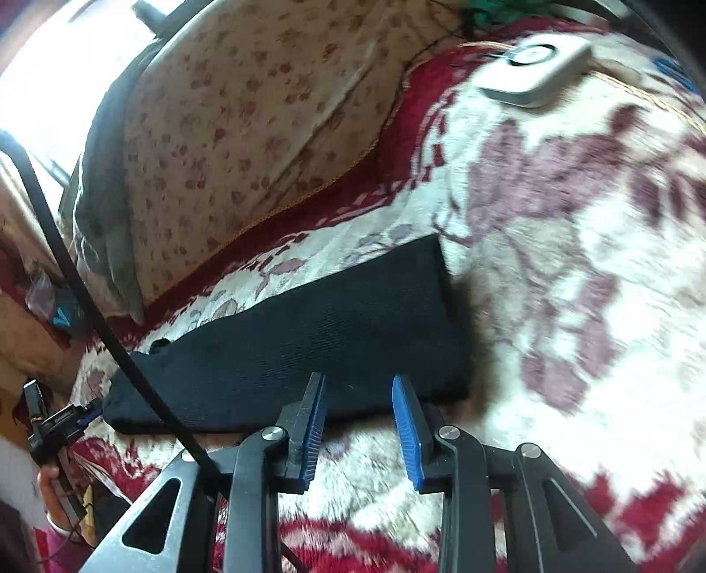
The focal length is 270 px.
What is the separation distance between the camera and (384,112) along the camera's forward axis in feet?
1.051

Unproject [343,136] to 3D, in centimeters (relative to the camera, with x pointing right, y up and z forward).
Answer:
(-1.9, 26.9, 35.2)

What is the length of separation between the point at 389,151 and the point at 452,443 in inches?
14.02

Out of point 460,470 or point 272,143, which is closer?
point 460,470

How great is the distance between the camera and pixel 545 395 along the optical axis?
9.6 centimetres

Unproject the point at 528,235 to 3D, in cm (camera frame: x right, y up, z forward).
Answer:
(8.9, 4.0, 11.6)

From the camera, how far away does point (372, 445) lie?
146 millimetres

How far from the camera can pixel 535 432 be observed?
93mm

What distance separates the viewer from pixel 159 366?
0.293 metres

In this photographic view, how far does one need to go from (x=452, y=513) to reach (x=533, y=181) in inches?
5.80

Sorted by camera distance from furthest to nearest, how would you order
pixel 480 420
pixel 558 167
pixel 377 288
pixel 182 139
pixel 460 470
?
1. pixel 182 139
2. pixel 377 288
3. pixel 480 420
4. pixel 558 167
5. pixel 460 470

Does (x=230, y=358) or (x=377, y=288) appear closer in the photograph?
(x=377, y=288)

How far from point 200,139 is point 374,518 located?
620 mm

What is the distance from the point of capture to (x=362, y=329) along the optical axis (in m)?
0.166

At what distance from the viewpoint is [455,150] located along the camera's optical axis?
7.46 inches

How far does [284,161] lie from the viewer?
0.384 m

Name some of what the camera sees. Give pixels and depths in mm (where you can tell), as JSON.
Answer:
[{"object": "black cable", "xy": [88, 308]}, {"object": "pants", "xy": [318, 326], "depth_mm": 182}]

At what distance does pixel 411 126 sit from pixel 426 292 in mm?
241
